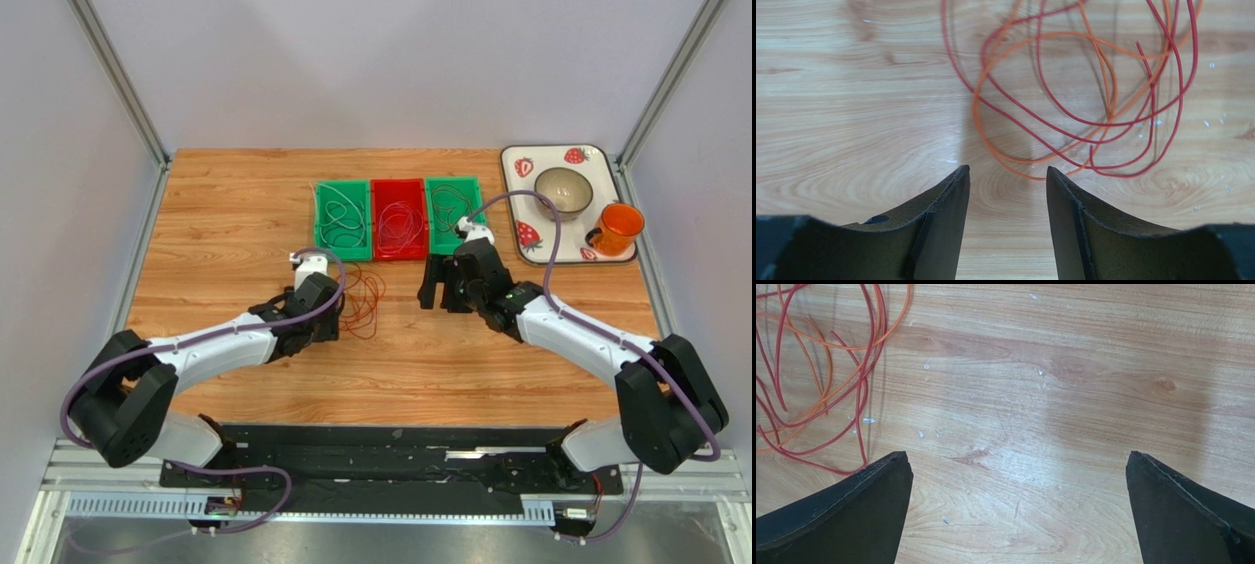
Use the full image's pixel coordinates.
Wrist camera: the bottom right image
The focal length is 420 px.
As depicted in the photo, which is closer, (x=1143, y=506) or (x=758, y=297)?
(x=1143, y=506)

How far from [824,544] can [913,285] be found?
18.9cm

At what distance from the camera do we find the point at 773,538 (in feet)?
0.249

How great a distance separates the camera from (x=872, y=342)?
0.257 m

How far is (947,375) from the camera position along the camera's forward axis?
243 mm

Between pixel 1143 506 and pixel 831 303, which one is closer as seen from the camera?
pixel 1143 506

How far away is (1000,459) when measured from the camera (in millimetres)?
238

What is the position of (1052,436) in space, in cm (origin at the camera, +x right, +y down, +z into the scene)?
(2.5, 0.6, 22.6)

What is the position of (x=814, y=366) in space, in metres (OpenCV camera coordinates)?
(-0.124, -0.038, 0.275)

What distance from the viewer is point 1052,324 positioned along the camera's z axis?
0.218 m

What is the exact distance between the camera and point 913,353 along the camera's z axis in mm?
249

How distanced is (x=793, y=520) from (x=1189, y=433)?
176mm

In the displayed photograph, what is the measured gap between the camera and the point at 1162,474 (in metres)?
0.114

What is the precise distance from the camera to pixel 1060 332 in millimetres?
217

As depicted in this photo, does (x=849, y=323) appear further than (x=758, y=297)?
No

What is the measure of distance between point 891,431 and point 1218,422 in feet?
0.604

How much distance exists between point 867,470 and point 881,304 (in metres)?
0.156
